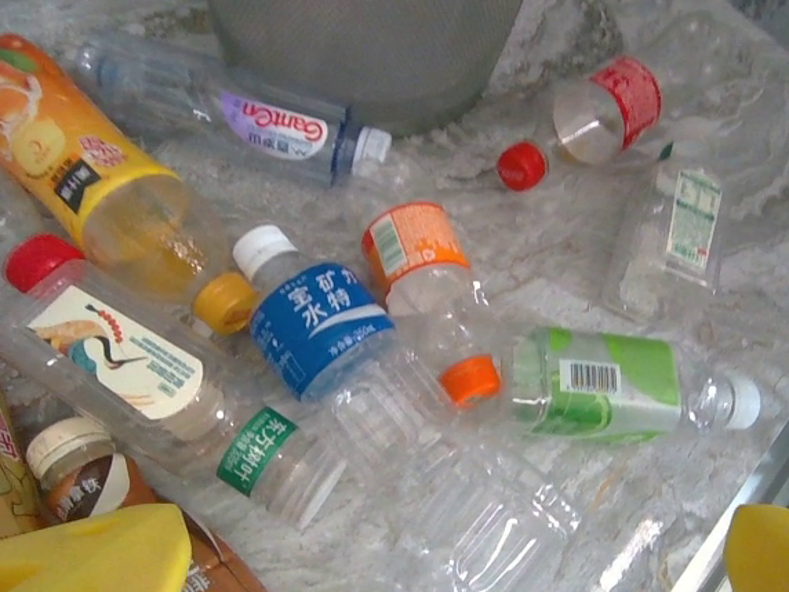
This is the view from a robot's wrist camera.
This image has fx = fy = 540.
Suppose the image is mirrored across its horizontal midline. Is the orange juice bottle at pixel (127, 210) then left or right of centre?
Left
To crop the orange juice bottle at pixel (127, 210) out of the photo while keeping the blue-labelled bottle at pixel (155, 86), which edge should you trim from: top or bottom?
Bottom
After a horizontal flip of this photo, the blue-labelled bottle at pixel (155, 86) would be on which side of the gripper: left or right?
Right
